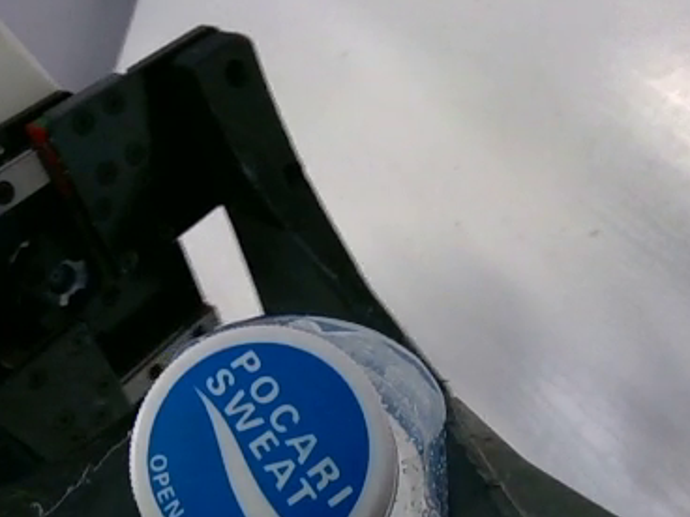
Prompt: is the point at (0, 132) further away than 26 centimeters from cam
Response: nope

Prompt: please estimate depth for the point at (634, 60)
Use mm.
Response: around 322 millimeters

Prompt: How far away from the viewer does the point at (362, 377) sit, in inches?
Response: around 3.7 inches

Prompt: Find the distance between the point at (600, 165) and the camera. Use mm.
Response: around 330 millimeters

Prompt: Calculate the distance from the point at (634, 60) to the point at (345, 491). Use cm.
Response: around 28.8 centimeters

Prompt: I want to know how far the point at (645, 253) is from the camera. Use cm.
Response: around 31.1 centimeters

